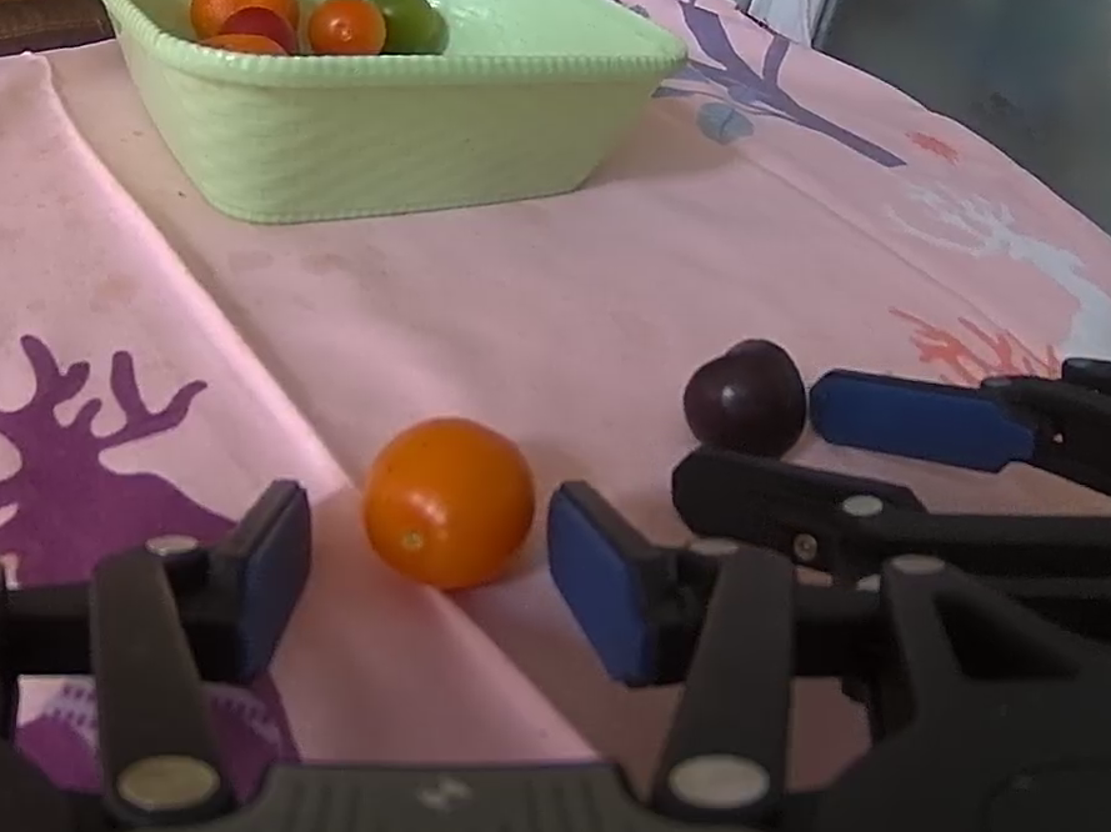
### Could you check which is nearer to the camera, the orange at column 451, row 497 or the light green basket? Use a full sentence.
Of the two, the orange at column 451, row 497 and the light green basket, the one nearest the camera is the orange.

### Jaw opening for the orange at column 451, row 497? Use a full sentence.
Width-wise, the orange at column 451, row 497 comes in at 2.8 cm.

